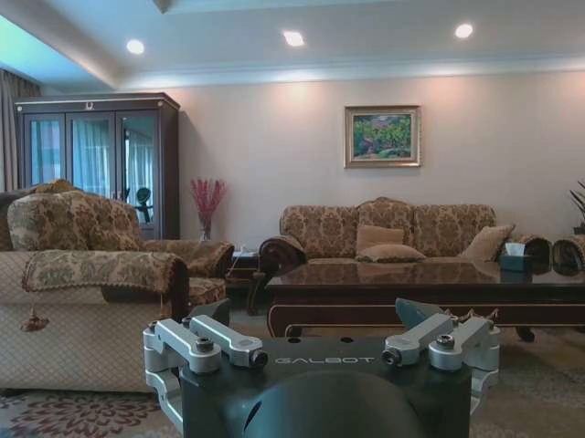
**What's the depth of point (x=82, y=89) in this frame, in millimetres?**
4036 millimetres

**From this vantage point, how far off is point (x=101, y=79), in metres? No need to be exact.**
3.74 metres

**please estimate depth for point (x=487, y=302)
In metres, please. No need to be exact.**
1.65 metres

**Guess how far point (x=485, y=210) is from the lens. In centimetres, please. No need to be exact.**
343 centimetres

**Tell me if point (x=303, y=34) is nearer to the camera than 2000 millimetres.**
nope

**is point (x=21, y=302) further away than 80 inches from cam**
nope

